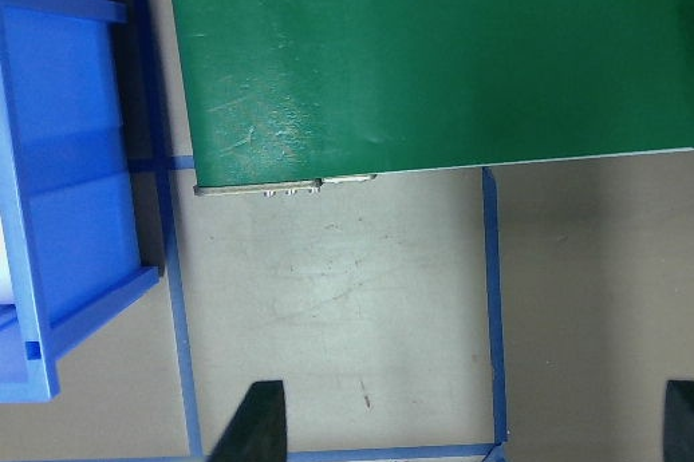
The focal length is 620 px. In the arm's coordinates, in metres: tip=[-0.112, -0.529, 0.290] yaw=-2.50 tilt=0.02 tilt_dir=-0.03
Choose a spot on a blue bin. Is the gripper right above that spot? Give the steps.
Blue bin: pixel (70, 255)
Where the gripper would land: (459, 207)
Gap right in the image: about -0.236 m
Gap up in the image: about -0.010 m
Image right, in the arm's axes = (cos(yaw), sin(yaw)) = (cos(-2.50), sin(-2.50)) = (-0.801, -0.598)
Image up, in the arm's axes = (-sin(yaw), cos(yaw)) = (0.598, -0.801)
Move = gap right * image right + gap up * image up = -0.236 * (-0.801, -0.598) + (-0.010) * (0.598, -0.801) = (0.183, 0.149) m
Target = tip + move = (-0.112, -0.529) + (0.183, 0.149) = (0.071, -0.380) m
Length of the move = sqrt(0.183^2 + 0.149^2) = 0.236 m
Lined up (within 0.02 m)? 0.236 >= 0.02, so no
